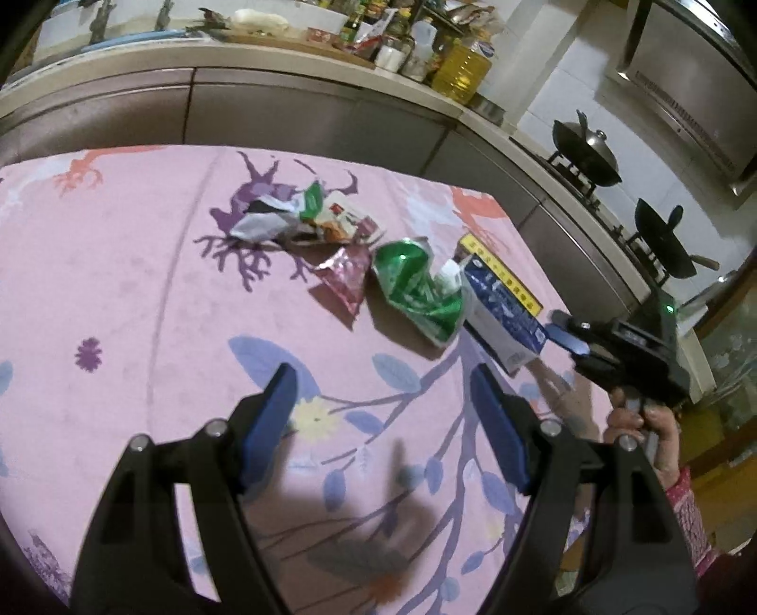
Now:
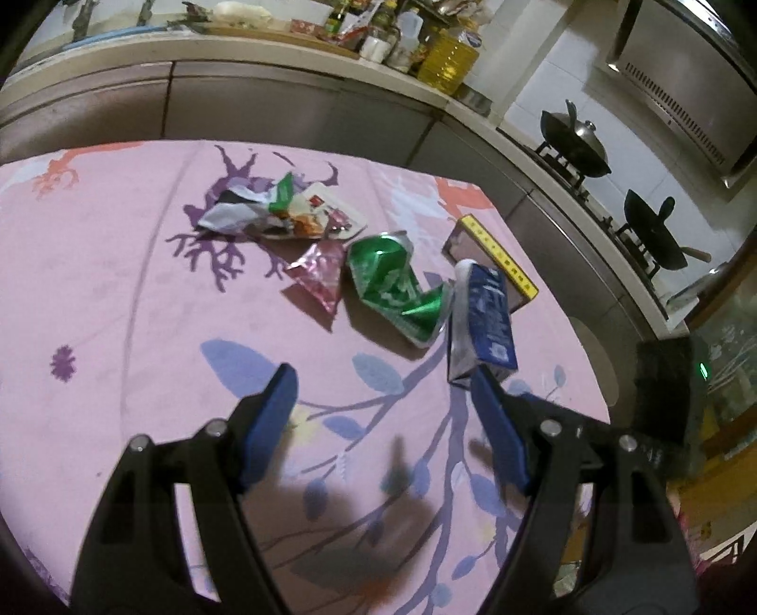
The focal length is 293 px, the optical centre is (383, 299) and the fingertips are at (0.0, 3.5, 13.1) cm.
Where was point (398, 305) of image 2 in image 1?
[419, 306]
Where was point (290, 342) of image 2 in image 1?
[314, 340]
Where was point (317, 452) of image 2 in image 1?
[337, 445]
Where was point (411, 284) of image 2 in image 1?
[429, 288]
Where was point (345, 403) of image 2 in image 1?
[365, 399]
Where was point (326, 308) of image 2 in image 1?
[349, 309]
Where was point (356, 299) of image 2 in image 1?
[382, 300]
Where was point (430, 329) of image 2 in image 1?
[450, 330]
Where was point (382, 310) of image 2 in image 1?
[407, 311]
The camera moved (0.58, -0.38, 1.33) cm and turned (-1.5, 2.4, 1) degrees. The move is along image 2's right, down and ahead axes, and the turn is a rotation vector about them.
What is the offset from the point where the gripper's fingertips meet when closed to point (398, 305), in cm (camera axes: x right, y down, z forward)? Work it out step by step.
Match in image 1: (419, 306)
Lens distortion: small
With the camera's turn undone = (419, 306) rotated by (1.5, -2.4, -1) degrees = (407, 298)
Shift in x = 407 - 398 = 9 px, too small to triangulate
Estimated depth ~ 20.6 cm
Right of the camera = (x - centre x) * depth / focal length = (398 - 383) * 20.6 / 293 = 1.1 cm
Down from the camera = (y - centre y) * depth / focal length = (305 - 299) * 20.6 / 293 = 0.4 cm
Offset = (right, down, depth) - fingertips = (1.1, 0.4, 20.6) - (0.0, 3.5, 13.1) = (1.1, -3.1, 7.5) cm
Would the fingertips close on that exact spot? no
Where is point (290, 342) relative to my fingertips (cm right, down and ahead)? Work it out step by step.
Match in image 1: (314, 340)
Lens distortion: too large to triangulate
Estimated depth ~ 20.0 cm
Right of the camera ~ -6.6 cm
Down from the camera ~ 3.0 cm
Offset = (right, down, depth) - fingertips = (-6.6, 3.0, 20.0) - (0.0, 3.5, 13.1) = (-6.6, -0.5, 6.9) cm
Would the fingertips close on that exact spot? no
